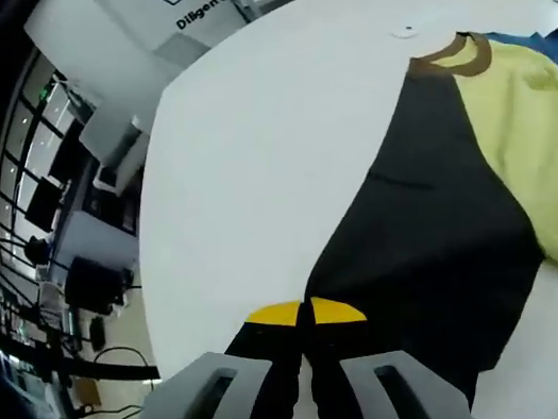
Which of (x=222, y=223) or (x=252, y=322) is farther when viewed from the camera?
(x=222, y=223)

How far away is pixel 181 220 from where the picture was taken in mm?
238

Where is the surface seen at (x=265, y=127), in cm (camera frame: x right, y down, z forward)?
(-1.6, -8.9, 23.3)

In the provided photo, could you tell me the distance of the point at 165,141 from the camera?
375 millimetres

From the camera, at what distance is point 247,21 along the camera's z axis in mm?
1670

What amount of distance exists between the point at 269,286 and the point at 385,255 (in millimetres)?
82

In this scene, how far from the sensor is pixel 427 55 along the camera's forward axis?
16.6cm

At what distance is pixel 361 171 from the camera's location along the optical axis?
0.155 metres

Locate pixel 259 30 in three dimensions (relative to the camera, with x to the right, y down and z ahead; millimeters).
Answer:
(-67, -476, 463)

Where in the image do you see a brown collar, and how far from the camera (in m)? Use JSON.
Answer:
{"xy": [450, 56], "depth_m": 0.147}

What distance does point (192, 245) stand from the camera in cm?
21.2

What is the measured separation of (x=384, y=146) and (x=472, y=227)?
89 millimetres

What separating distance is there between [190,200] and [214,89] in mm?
248

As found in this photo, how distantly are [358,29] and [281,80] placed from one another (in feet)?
0.534

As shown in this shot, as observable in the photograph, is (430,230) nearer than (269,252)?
Yes

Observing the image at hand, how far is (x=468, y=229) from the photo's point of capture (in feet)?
0.304

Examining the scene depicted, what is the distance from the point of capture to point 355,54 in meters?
0.222

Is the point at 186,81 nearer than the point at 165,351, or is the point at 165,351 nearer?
the point at 165,351

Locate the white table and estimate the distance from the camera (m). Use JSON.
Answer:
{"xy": [258, 147], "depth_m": 0.223}
